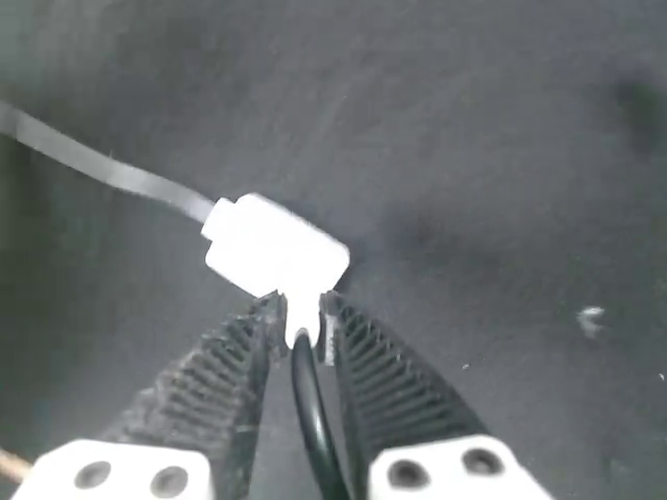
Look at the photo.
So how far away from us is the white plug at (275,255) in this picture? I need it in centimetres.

Approx. 15.9 cm.

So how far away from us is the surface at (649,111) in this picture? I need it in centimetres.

Approx. 19.1 cm.

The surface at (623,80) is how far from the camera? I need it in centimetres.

Approx. 18.9 cm.

